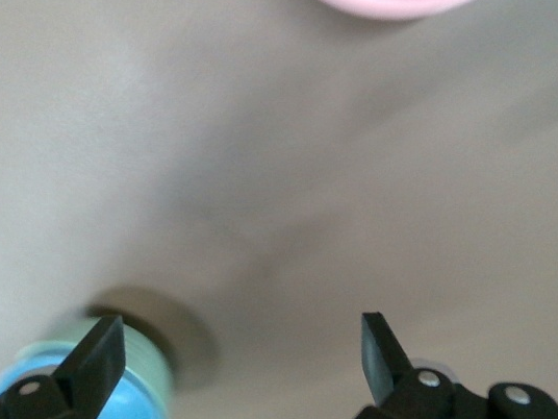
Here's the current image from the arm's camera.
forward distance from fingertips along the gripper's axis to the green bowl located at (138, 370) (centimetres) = 14.5
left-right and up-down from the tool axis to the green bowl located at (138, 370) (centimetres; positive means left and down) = +9.4, +11.7
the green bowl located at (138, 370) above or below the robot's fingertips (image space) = below
